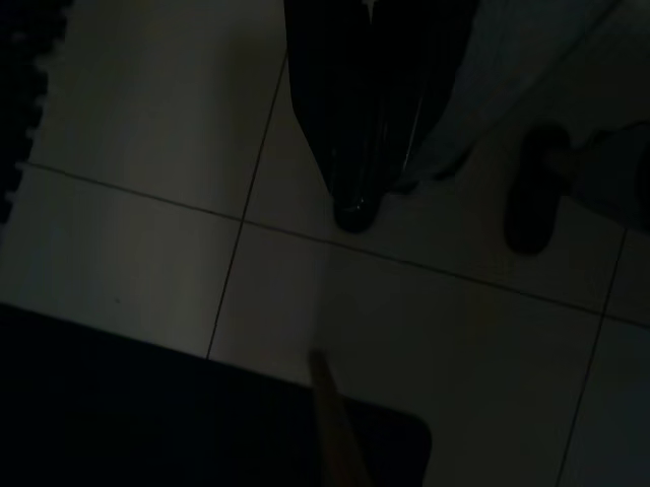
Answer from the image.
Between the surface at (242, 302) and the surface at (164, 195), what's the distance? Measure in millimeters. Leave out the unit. 236
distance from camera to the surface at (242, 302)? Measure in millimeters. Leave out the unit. 691
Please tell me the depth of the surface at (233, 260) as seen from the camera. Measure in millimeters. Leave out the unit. 691
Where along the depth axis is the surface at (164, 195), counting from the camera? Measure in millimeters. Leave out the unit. 700
